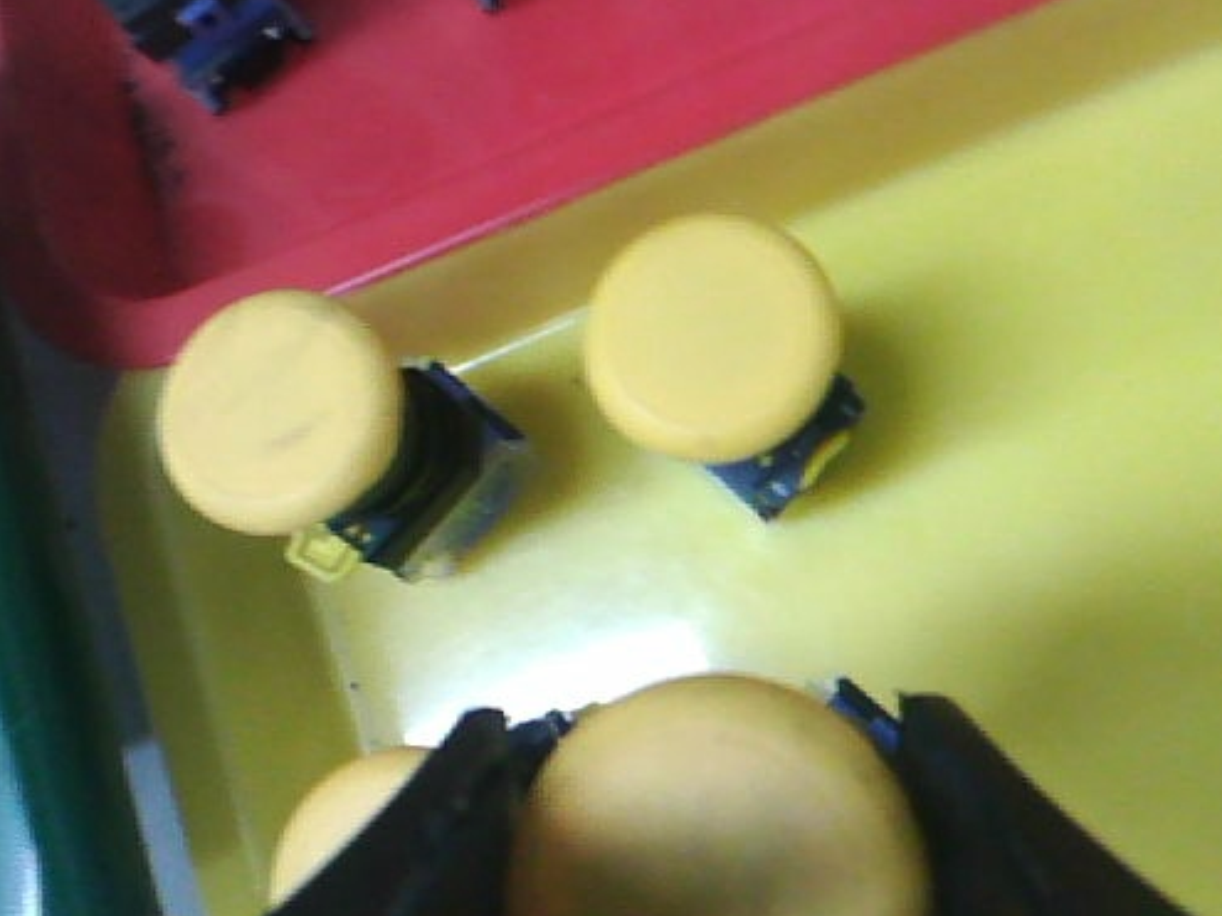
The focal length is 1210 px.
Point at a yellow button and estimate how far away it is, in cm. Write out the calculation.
Location: (714, 332)
Opposite edges: (590, 306), (835, 368)
Apparent size = √((835 - 590)² + (368 - 306)²) = 253 px
Real size ≈ 3.7 cm
Depth = focal length · real size / apparent size = 1210 · 3.7 / 253 = 17.7 cm
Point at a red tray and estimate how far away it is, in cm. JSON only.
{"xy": [435, 122], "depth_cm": 27.4}
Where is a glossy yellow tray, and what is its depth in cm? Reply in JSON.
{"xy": [1154, 240], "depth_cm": 24.9}
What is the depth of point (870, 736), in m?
0.107
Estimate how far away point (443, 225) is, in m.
0.237
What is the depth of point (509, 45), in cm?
27.5
